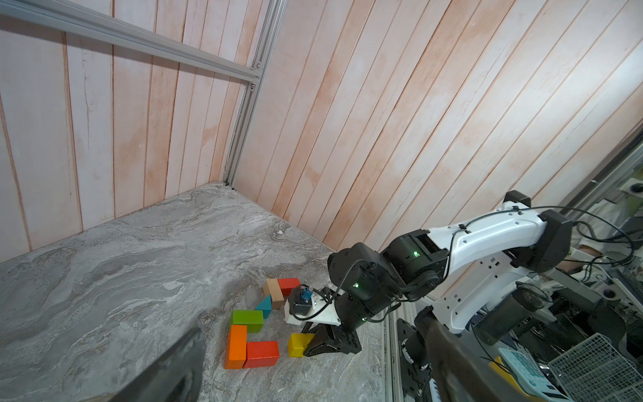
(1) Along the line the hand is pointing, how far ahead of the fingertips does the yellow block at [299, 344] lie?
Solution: About 0.197 meters
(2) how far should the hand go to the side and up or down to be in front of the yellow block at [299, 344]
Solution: Left by 0.029 meters, down by 0.311 meters
